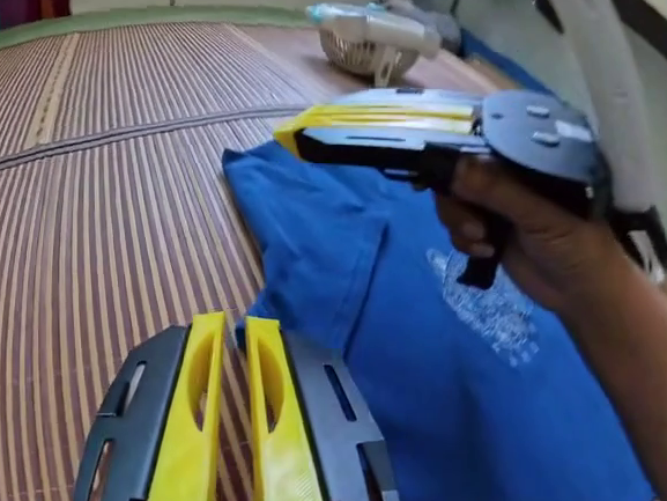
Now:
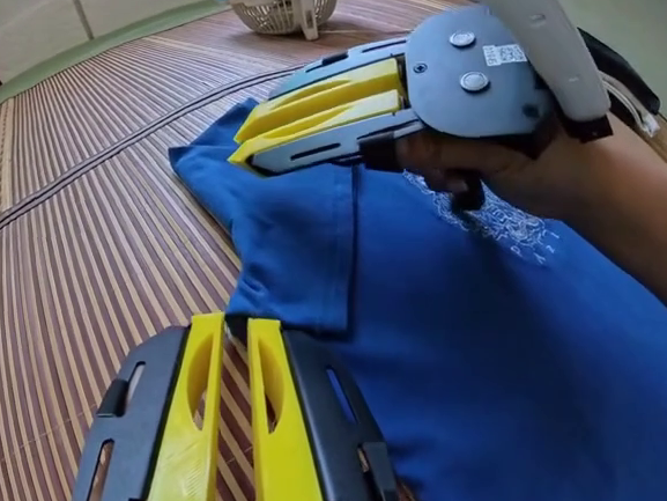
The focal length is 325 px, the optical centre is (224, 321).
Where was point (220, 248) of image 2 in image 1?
[248, 262]
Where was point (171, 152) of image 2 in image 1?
[225, 152]
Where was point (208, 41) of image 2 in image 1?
[285, 53]
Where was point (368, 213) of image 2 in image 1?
[383, 277]
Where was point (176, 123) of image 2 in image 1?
[234, 123]
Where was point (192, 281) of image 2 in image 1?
[214, 283]
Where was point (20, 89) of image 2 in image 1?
[88, 27]
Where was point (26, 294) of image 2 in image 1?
[44, 235]
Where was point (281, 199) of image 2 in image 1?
[315, 237]
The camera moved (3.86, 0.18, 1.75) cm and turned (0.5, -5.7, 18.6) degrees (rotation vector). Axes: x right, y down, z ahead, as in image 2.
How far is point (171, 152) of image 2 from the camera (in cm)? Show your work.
In image 1: (225, 152)
Lens distortion: too large to triangulate
Depth by eye ≈ 37.5 cm
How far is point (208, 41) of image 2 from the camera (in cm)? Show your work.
In image 1: (285, 53)
Lens distortion: too large to triangulate
Depth by eye ≈ 75.7 cm
